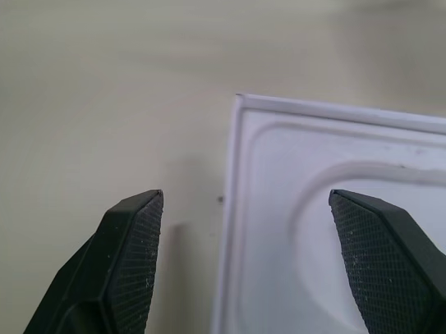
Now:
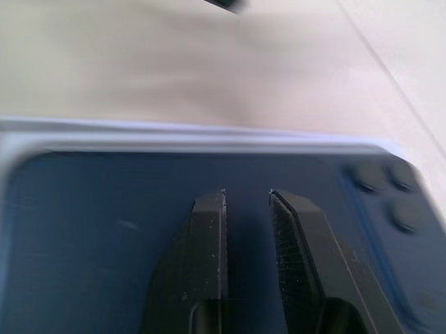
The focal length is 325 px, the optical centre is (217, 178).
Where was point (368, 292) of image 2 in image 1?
on the gripper
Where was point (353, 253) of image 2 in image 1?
on the gripper
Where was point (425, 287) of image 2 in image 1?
out of view
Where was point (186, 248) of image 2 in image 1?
on the gripper
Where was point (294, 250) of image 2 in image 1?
on the gripper
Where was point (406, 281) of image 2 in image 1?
out of view
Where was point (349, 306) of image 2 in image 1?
on the gripper
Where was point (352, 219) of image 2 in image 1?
out of view
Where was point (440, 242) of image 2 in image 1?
out of view
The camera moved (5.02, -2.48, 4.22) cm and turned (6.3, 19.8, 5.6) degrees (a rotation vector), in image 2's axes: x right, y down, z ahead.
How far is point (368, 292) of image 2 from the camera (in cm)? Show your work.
In image 1: it moves with the camera, so can't triangulate
Depth ≈ 6.0 cm
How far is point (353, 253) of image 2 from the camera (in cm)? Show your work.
In image 1: it moves with the camera, so can't triangulate
Depth ≈ 6.8 cm
